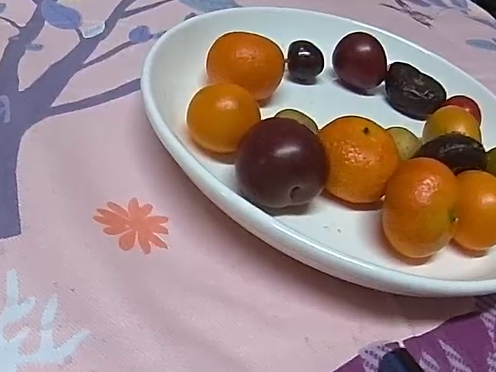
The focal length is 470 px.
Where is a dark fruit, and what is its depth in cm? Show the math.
Pixel: (282, 158)
Edge pixels: (235, 163), (327, 163)
Size in pixels = 327 - 235 = 92 px
Physical size ≈ 4.0 cm
Distance = focal length * physical size / size in pixels = 470 * 4.0 / 92 = 20.4 cm
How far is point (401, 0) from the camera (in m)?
0.492
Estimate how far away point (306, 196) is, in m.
0.201
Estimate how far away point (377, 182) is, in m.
0.204
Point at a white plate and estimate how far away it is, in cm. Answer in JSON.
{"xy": [176, 65], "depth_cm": 26.1}
